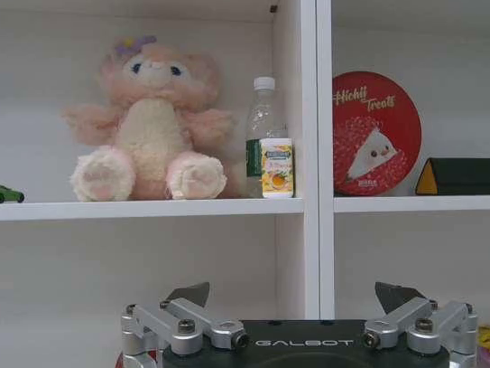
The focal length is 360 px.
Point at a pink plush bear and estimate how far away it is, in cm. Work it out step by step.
Pixel: (158, 123)
Opposite edges: (67, 120), (231, 116)
Size in pixels = sqrt((231 - 67)**2 + (120 - 116)**2) = 164 px
Real size ~ 23.7 cm
Distance from the camera = focal length * real size / size in pixels = 360 * 23.7 / 164 = 52.0 cm
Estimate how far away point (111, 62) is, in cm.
55.9
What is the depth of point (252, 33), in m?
0.649
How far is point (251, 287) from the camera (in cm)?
66.9
